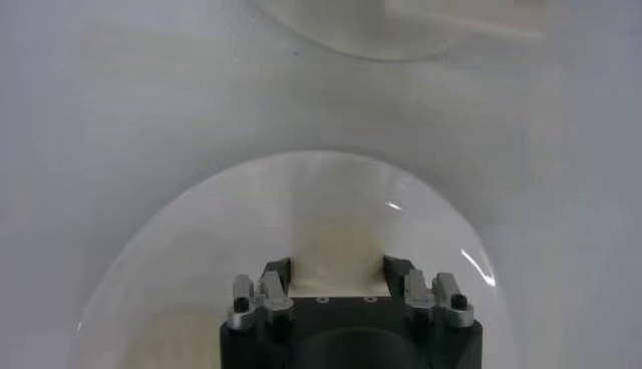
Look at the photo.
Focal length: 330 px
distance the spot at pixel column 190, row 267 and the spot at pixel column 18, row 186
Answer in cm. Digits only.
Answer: 12.0
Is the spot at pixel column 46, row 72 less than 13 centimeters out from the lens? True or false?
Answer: False
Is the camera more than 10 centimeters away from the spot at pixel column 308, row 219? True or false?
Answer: True
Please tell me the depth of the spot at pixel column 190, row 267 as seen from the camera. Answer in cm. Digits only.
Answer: 22.0
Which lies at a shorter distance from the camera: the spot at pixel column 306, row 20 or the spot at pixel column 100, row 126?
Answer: spot at pixel column 100, row 126
